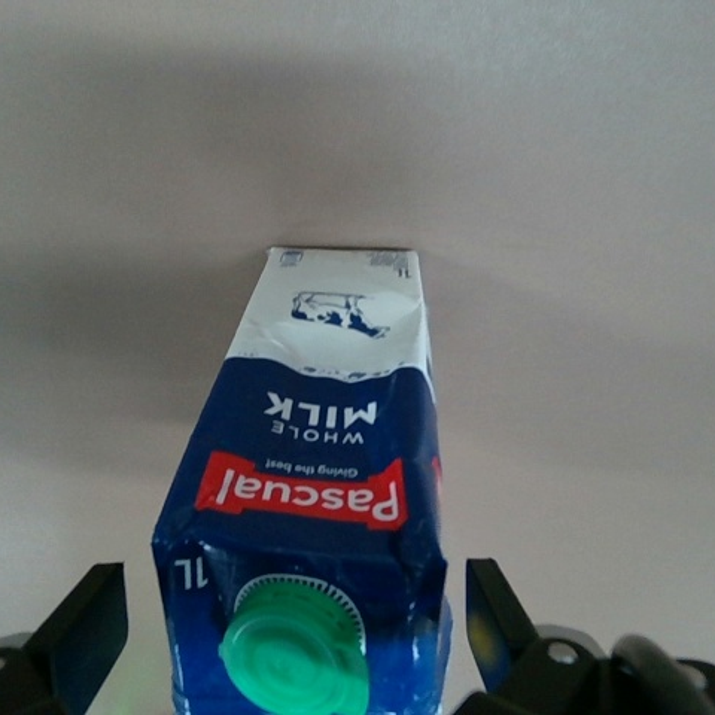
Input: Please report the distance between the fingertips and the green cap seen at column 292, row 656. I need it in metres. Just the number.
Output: 0.038
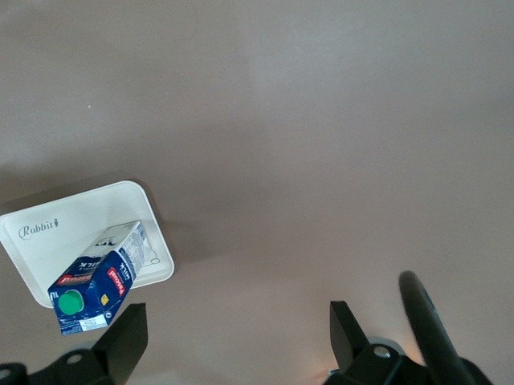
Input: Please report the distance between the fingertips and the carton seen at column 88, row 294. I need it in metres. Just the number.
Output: 0.345
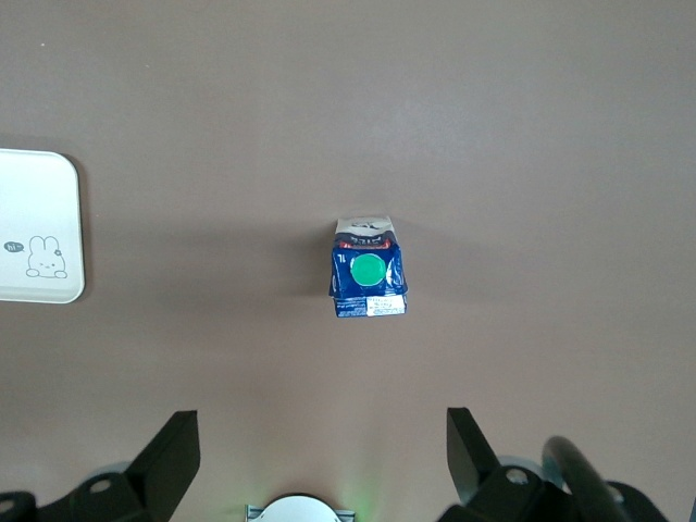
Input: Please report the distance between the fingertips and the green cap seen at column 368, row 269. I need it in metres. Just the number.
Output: 0.262
